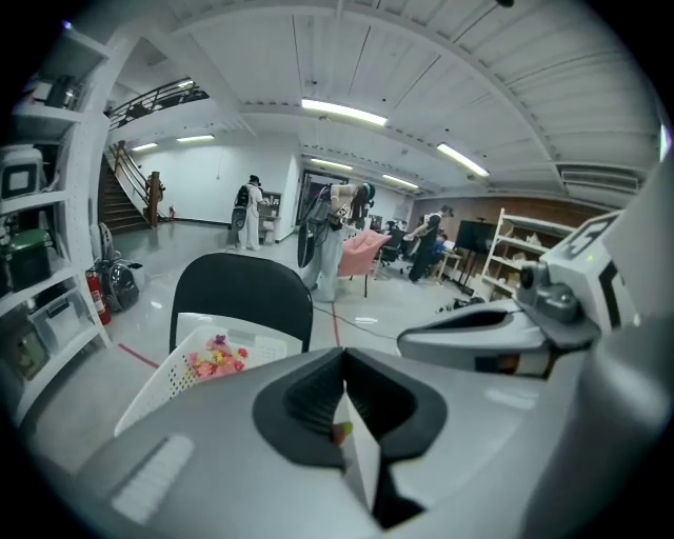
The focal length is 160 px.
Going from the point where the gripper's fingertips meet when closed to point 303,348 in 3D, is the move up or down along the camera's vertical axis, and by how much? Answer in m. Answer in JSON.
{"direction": "down", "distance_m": 0.161}

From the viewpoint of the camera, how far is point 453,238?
13.114ft

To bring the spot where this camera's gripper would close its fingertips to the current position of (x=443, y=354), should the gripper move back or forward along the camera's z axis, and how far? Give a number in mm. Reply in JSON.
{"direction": "back", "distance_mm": 19}

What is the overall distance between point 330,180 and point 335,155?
1172 mm

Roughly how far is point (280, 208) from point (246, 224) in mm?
1059

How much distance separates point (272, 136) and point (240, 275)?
14.472ft

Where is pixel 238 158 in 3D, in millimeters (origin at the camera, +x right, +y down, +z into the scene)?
(-2555, -2766, 3033)

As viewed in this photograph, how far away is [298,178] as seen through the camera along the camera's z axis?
14.919 feet

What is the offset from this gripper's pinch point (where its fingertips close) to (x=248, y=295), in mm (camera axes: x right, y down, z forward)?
(-268, 16, 290)

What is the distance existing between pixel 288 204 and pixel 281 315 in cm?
442.4

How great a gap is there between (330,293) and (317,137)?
12.591ft

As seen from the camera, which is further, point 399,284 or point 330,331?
point 399,284

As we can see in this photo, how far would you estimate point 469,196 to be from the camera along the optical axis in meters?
3.497

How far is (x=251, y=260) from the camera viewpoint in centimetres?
41.4

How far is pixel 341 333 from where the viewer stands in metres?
1.344

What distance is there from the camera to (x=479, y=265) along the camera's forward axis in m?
3.101

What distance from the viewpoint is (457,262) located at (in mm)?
3671

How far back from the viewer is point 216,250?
242.2cm

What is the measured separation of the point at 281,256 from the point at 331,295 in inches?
67.61

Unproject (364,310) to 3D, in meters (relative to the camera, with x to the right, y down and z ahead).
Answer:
(0.264, 0.461, 1.791)

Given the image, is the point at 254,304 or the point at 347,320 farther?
the point at 347,320

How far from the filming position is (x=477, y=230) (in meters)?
2.990

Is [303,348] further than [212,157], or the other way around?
[212,157]

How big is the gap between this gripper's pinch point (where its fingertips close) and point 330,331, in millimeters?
1326

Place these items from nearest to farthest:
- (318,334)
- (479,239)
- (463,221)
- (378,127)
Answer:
(318,334) < (378,127) < (479,239) < (463,221)

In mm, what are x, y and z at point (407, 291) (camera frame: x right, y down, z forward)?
(1112, 360, 2599)

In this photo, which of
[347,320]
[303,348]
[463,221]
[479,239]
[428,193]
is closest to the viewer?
[303,348]
